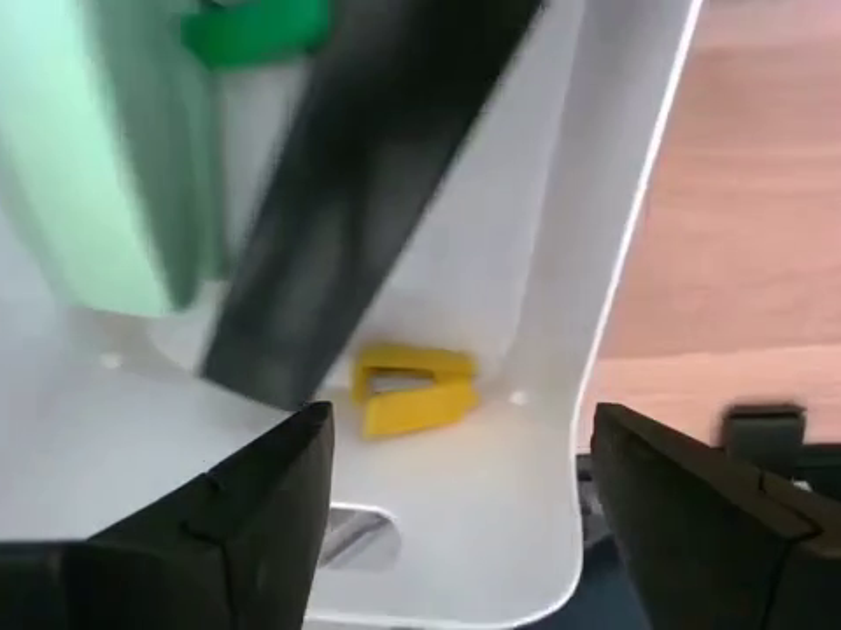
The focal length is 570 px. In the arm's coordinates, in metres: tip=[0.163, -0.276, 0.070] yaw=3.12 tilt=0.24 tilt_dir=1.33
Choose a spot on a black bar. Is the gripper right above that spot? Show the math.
Black bar: at (349, 193)
Where the gripper would land: (453, 245)
Gap right in the image ≈ -0.025 m
Gap up in the image ≈ 0.032 m
Image right, in the arm's axes = (cos(yaw), sin(yaw)) = (cos(3.12), sin(3.12)) = (-1.000, 0.022)
Image up, in the arm's axes = (-sin(yaw), cos(yaw)) = (-0.022, -1.000)
Move = gap right * image right + gap up * image up = -0.025 * (-1.000, 0.022) + 0.032 * (-0.022, -1.000) = (0.024, -0.033) m
Goal = tip + move = (0.163, -0.276) + (0.024, -0.033) = (0.187, -0.309) m
Distance to move = sqrt(0.024^2 + (-0.033)^2) = 0.041 m
Lined up (within 0.02 m)? 0.041 >= 0.02, so no
